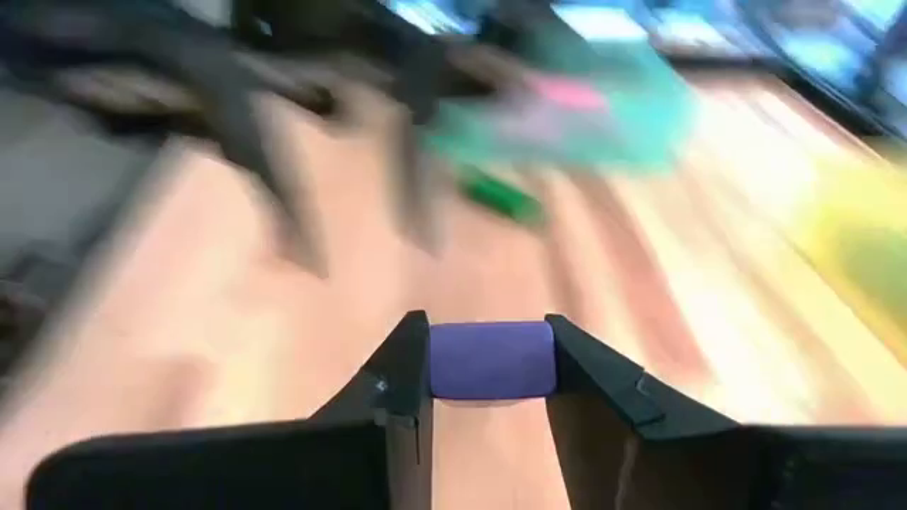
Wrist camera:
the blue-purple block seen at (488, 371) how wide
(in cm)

1.4 cm

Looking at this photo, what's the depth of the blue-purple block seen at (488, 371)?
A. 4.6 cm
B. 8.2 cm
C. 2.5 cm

B. 8.2 cm

